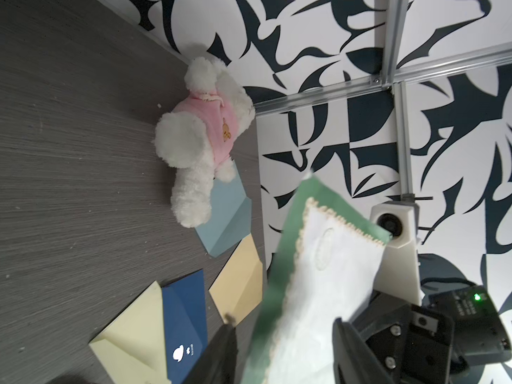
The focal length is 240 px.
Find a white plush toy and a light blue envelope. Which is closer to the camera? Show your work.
White plush toy: at (197, 132), depth ~ 31.0 cm
Light blue envelope: at (223, 232), depth ~ 57.0 cm
Comparison: 31.0 < 57.0
Closer to the camera: white plush toy
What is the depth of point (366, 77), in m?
0.691
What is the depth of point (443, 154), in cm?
65.8
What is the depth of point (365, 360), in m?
0.072
